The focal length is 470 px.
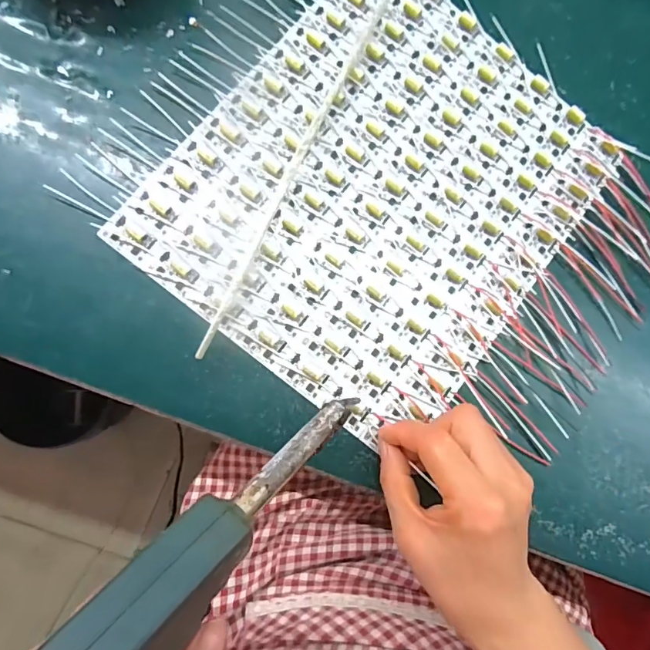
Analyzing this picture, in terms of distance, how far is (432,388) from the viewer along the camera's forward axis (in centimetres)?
30.4

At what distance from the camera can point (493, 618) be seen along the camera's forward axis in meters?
0.229

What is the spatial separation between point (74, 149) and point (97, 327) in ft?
0.369

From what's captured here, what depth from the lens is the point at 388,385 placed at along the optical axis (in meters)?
0.306

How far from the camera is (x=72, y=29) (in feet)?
1.079

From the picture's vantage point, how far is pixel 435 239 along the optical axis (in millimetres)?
323

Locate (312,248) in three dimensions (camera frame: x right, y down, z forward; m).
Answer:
(-0.007, -0.050, 0.315)

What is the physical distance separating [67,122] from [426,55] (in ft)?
0.799

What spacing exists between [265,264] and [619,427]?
0.270 metres

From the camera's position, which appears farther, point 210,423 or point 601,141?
point 601,141

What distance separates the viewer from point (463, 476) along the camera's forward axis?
22.6 centimetres

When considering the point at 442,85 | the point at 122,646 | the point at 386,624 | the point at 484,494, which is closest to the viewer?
the point at 122,646

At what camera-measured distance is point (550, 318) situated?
1.050 feet

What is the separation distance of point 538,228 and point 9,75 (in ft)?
1.176

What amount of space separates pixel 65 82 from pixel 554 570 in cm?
51.7

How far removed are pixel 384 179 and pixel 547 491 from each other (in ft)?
0.792

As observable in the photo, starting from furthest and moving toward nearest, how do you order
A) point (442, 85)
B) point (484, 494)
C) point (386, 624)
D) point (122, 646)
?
point (442, 85) → point (386, 624) → point (484, 494) → point (122, 646)

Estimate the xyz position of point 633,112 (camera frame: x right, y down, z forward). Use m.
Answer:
(0.238, -0.162, 0.354)

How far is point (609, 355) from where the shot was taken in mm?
319

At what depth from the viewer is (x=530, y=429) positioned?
0.307 m

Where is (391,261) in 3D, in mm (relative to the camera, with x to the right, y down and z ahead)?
(46, -42, 315)

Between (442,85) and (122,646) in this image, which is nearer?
(122,646)

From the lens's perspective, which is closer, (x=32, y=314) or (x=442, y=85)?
(x=32, y=314)
